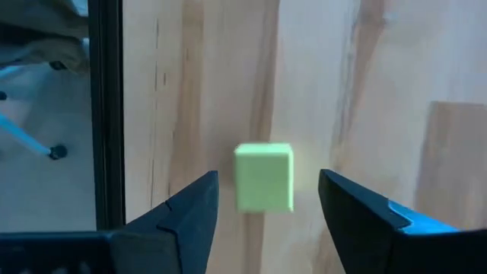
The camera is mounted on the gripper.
1. how far forward must the claw go to be level with the yellow-green cube
approx. 1.5 centimeters
2. How much left-right adjustment before the fingers are lined up with the yellow-green cube?
0.2 centimeters left
